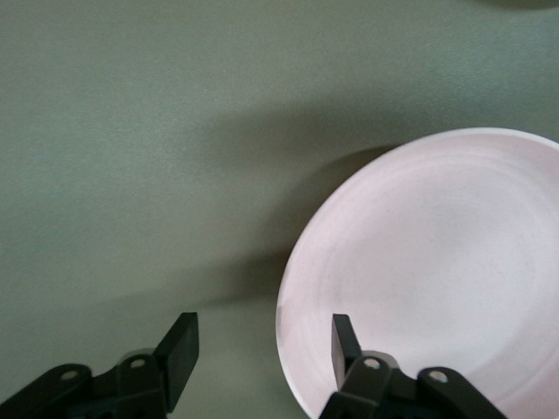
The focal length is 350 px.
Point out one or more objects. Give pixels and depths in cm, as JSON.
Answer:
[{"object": "pink plate", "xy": [444, 272], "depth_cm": 20.4}]

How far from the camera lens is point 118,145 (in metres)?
0.183

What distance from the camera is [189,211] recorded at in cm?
19.2

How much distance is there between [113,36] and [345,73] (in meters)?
0.118

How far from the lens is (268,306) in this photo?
207 millimetres

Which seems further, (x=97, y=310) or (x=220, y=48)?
(x=97, y=310)

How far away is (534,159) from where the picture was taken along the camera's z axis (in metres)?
0.180

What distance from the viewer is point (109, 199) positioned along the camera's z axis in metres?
0.189

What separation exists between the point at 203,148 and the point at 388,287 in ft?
0.435

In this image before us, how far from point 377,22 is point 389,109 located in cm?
4.4

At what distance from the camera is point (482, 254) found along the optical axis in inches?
7.98

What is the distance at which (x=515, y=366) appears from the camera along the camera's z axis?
21.4 centimetres

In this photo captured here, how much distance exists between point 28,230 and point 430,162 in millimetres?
222

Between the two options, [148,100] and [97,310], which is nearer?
[148,100]

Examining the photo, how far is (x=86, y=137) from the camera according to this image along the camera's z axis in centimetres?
18.2

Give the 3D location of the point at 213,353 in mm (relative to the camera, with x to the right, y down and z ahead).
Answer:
(-40, 87, 210)

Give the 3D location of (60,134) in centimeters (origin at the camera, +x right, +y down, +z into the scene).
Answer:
(-11.3, -3.9, 18.1)
